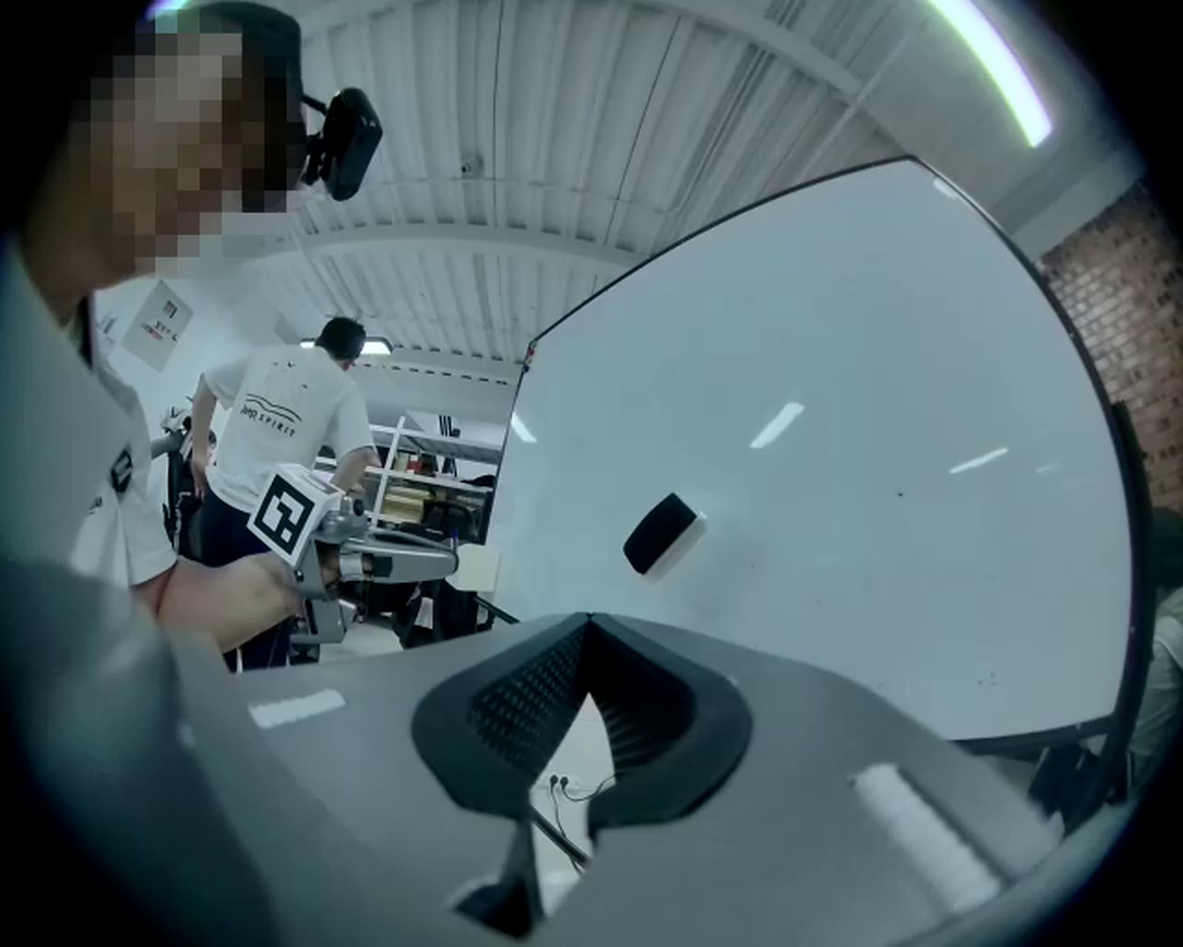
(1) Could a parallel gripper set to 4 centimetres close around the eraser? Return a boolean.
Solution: False
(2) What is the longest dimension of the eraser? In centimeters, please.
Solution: 11.5
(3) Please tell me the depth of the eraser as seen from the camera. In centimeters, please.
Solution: 36.9
